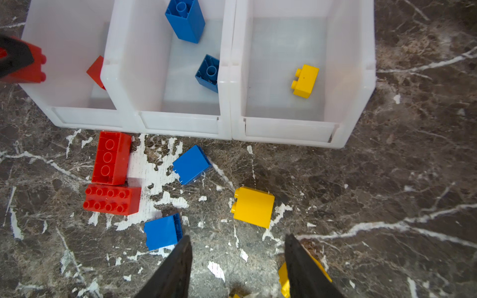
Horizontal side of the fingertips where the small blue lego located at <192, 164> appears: left
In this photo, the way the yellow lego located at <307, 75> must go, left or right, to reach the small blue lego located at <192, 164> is left.
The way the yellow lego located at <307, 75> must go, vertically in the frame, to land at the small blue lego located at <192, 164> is down.
